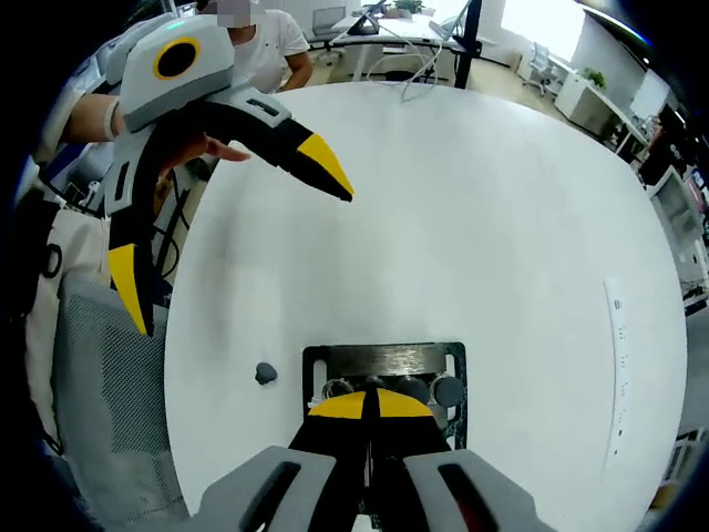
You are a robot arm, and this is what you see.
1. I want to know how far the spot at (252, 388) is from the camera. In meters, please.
0.181 meters
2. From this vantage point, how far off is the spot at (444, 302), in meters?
0.204 meters
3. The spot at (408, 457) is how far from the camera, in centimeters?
5.5 centimeters
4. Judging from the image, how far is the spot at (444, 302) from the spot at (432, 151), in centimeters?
20.9 centimeters
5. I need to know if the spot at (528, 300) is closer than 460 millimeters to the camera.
yes
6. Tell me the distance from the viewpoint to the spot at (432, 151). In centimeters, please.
27.6 centimeters
